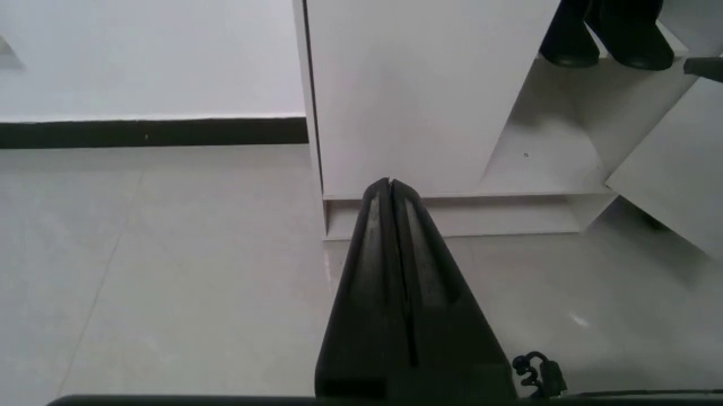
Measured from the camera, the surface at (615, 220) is 820 mm away.
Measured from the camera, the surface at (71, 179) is 824 mm away.
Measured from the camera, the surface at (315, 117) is 493 mm away.
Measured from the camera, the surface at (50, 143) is 855 mm away.
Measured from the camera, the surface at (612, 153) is 656 mm away.
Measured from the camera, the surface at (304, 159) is 873 mm away.
